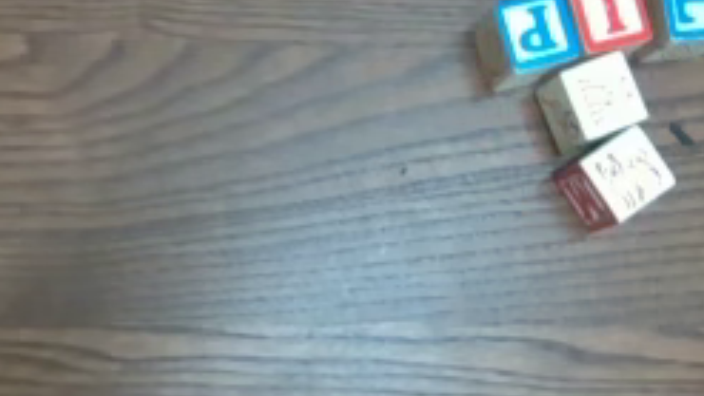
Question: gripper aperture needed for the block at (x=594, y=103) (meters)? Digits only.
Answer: 0.037

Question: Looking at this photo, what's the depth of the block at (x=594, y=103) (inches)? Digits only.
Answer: 14.8

